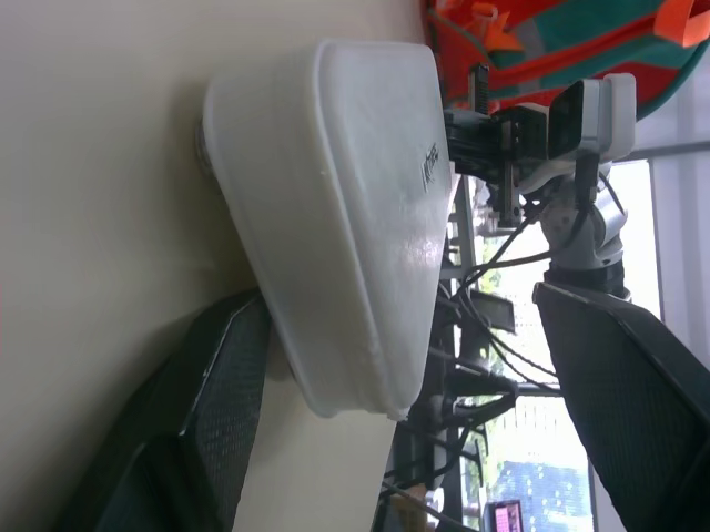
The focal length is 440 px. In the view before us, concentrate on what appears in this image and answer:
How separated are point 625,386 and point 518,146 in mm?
265

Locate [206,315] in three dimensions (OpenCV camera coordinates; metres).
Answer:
(-0.025, 0.008, 0.073)

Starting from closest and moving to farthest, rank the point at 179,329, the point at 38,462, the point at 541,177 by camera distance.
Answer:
1. the point at 38,462
2. the point at 179,329
3. the point at 541,177

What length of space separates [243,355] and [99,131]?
0.142 ft

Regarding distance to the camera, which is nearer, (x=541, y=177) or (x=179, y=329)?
(x=179, y=329)

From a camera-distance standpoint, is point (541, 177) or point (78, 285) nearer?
point (78, 285)

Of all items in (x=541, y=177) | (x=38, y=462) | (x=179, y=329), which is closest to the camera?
(x=38, y=462)

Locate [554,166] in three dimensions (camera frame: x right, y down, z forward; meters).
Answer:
(0.137, -0.069, 0.298)

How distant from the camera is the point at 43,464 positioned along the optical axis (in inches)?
2.41

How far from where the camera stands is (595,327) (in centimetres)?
7.7

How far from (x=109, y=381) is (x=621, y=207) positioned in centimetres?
38.4

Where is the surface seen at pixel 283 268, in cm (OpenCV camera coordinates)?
(-1.3, 0.0, 7.7)

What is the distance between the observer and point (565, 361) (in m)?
0.088

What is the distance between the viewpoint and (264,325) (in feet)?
0.276

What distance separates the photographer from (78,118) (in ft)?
0.218

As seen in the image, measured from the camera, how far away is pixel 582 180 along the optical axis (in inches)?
10.67

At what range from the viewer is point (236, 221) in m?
0.075

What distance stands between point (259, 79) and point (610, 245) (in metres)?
0.381

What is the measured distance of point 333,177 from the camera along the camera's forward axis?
0.067 meters

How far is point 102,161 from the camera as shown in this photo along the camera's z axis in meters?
0.070

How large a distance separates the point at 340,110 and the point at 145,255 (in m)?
0.042

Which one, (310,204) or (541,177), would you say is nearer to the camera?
(310,204)
